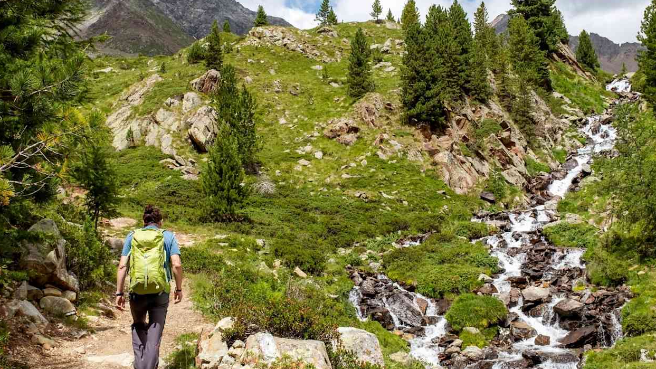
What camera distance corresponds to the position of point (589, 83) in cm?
6522

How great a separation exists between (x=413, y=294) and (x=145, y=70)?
53.9m

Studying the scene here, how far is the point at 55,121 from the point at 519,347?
54.9 ft

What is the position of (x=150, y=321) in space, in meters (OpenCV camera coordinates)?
(-2.79, 2.14, 6.47)

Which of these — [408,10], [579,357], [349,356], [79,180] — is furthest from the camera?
[408,10]

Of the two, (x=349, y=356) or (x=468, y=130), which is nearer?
(x=349, y=356)

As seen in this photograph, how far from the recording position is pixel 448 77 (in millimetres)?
41881

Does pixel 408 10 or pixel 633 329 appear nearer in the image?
pixel 633 329

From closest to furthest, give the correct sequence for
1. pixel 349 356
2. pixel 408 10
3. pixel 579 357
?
1. pixel 349 356
2. pixel 579 357
3. pixel 408 10

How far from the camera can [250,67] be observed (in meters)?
54.5

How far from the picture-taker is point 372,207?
32.2 meters

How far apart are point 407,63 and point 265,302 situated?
116 feet

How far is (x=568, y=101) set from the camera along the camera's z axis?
5803cm

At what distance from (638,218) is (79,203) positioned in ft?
93.5

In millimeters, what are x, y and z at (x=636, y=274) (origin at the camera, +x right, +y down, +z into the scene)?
(13510, 3901, 17696)

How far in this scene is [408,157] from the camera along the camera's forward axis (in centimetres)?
3817

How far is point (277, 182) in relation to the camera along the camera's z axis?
36.2m

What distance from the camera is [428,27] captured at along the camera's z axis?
141 feet

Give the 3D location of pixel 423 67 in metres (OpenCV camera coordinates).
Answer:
(9.43, -11.54, 39.00)

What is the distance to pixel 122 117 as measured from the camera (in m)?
43.5

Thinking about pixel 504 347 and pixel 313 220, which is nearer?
pixel 504 347

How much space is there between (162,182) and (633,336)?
3061 cm

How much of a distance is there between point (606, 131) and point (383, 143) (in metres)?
29.7
